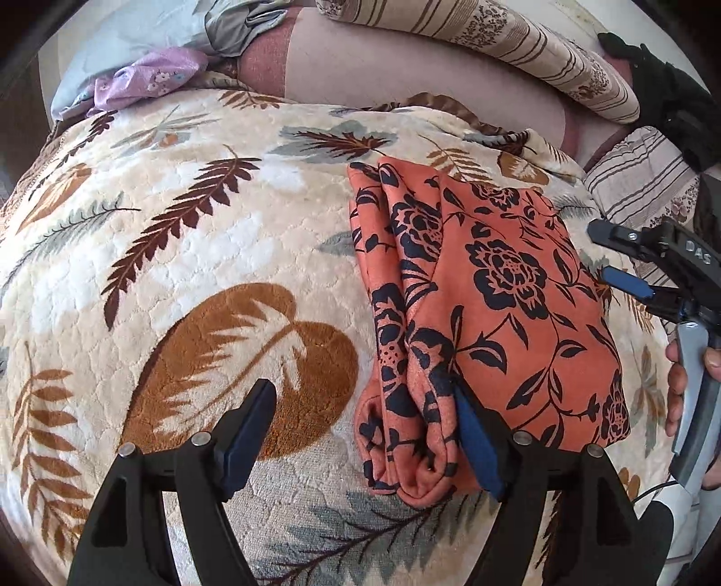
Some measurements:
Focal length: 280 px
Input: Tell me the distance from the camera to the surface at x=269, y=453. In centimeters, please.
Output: 12.5 cm
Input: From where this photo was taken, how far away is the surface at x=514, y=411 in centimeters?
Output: 12.0 cm
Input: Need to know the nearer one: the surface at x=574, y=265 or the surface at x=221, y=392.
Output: the surface at x=221, y=392
